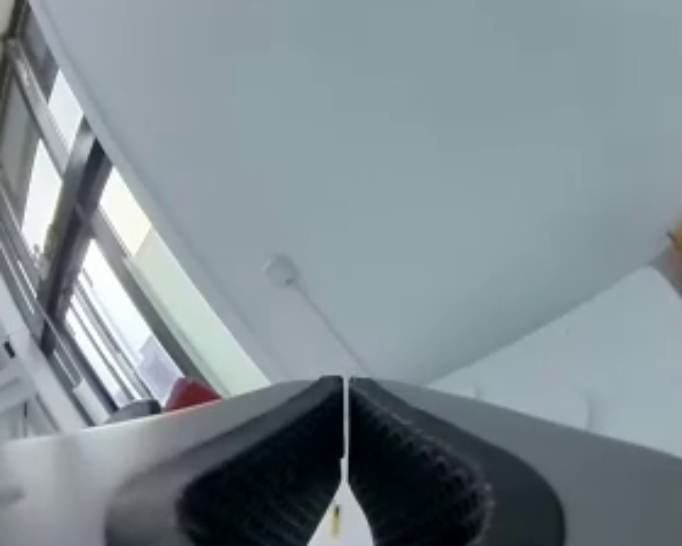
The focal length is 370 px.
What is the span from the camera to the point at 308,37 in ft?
2.60

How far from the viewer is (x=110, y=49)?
1106 millimetres

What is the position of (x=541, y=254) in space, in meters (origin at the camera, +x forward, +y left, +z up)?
(0.758, -0.446, 0.030)

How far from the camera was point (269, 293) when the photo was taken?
3.782ft

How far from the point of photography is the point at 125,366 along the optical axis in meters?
2.39

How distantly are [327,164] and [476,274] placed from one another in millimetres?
456

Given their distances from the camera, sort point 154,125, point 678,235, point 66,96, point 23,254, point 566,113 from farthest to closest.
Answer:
point 23,254 > point 66,96 > point 154,125 > point 566,113 > point 678,235

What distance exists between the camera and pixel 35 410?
3.45m

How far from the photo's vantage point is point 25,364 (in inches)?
122.28

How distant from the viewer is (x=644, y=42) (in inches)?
19.81

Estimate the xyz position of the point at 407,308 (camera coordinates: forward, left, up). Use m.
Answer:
(0.958, -0.174, -0.094)

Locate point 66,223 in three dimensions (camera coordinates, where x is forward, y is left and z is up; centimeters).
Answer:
(202.6, 174.0, 25.6)

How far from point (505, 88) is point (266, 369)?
3.684 feet

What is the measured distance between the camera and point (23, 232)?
277.7cm

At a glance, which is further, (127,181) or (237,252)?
(127,181)

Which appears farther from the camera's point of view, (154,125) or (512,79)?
(154,125)

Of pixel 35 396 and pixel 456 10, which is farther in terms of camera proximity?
pixel 35 396

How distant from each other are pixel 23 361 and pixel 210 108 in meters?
3.79

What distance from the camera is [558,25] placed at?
0.56m

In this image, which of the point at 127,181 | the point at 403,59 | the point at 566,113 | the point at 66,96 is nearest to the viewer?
the point at 566,113

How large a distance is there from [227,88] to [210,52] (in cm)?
13.2

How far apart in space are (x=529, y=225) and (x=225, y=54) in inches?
36.57

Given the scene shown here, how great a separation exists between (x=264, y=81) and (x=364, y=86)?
0.963 ft
